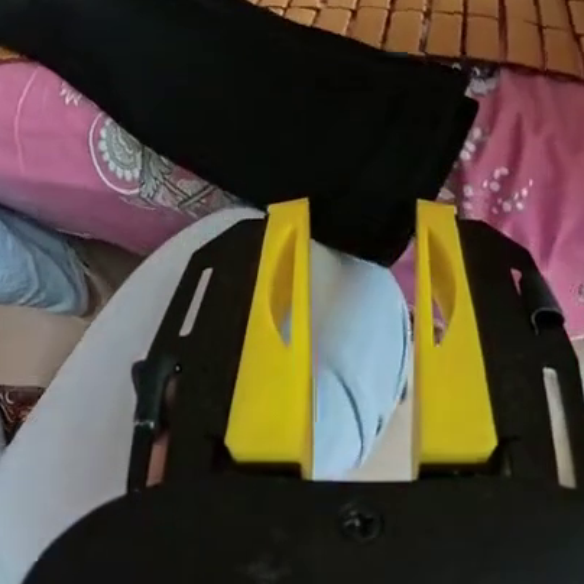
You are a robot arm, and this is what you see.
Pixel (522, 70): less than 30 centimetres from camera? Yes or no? Yes
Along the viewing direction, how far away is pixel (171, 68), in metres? 0.216 metres
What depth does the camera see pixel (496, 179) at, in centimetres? 17.0 centimetres
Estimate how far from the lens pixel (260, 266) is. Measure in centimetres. 9.5 centimetres
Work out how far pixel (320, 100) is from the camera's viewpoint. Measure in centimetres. 18.6 centimetres
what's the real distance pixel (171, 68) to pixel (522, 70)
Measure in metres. 0.200 metres
